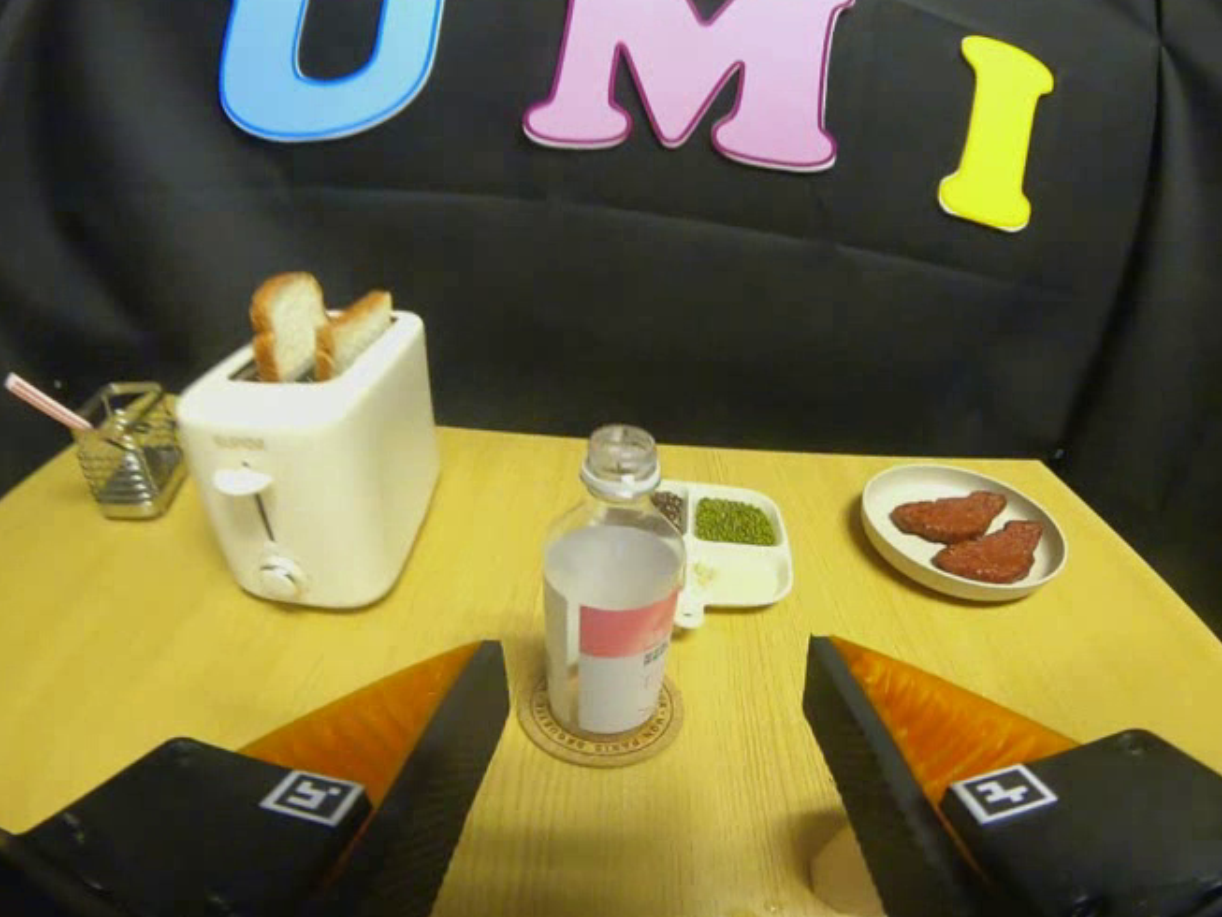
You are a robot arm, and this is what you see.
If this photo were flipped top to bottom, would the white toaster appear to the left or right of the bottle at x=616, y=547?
Left
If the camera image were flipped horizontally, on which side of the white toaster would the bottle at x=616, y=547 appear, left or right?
Left
